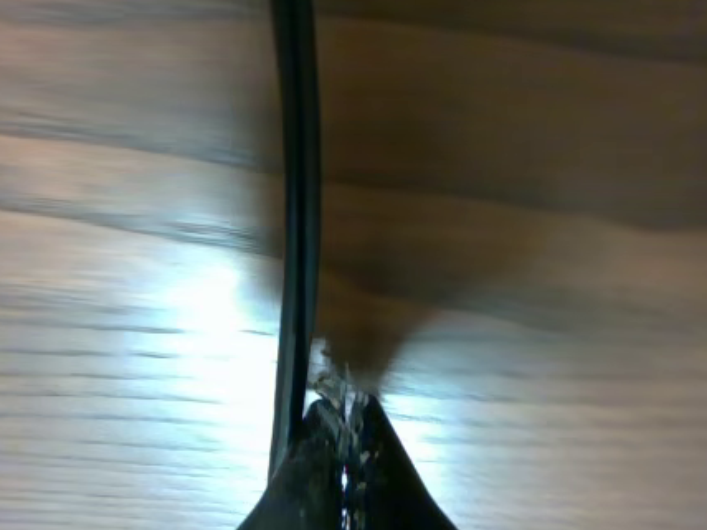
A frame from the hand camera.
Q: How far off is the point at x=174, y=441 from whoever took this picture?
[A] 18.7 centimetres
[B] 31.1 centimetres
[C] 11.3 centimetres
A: C
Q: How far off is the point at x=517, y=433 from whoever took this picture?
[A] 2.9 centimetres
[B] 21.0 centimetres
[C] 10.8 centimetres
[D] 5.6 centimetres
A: C
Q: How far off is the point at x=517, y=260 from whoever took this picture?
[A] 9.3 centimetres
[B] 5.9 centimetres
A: A
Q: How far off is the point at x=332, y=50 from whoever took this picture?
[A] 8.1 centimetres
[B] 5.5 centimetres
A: A
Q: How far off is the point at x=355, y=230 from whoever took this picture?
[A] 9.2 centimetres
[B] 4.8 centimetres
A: A
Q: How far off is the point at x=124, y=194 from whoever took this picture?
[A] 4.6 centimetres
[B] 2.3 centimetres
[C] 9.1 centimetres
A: C
